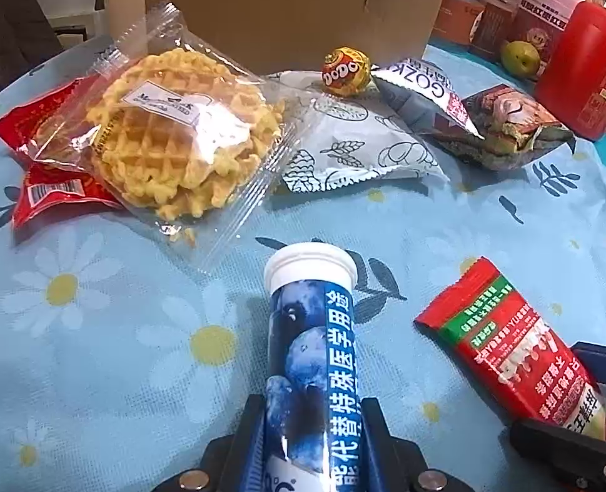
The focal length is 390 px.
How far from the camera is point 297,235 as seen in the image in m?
0.170

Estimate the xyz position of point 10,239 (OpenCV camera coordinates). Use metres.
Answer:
(-0.140, -0.009, 0.146)

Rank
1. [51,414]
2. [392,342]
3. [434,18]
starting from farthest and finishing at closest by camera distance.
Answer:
[434,18] → [392,342] → [51,414]

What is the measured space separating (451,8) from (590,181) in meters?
0.259

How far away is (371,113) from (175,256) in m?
0.119

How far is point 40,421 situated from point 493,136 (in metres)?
0.259

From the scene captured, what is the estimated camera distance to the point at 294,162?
0.171 m

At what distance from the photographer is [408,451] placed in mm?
84

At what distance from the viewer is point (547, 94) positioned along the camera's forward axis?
13.68 inches

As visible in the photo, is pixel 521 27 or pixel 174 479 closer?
pixel 174 479

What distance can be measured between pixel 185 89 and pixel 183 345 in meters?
0.114

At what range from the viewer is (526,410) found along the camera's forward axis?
119 mm

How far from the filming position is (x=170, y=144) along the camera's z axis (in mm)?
151

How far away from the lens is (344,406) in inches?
3.76

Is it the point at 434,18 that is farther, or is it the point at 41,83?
the point at 434,18

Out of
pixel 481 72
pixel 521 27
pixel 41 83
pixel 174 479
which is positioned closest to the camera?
pixel 174 479

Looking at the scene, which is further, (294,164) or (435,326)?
(294,164)

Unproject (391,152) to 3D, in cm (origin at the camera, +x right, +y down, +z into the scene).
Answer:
(4.4, -4.8, 18.8)

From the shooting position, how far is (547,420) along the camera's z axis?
116 millimetres

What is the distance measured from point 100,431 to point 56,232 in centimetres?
9.5

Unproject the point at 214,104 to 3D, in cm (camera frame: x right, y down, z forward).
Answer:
(-3.9, -6.4, 16.0)

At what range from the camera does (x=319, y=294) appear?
0.379 feet
